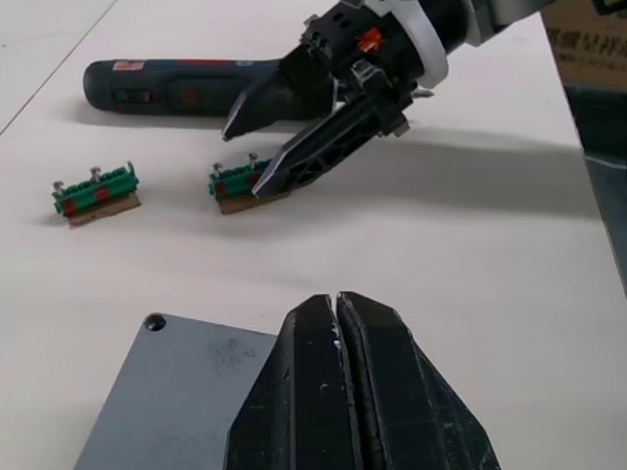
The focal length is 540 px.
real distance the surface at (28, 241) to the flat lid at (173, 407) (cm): 17.9
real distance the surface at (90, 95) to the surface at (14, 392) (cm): 21.9
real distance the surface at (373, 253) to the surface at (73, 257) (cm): 16.5
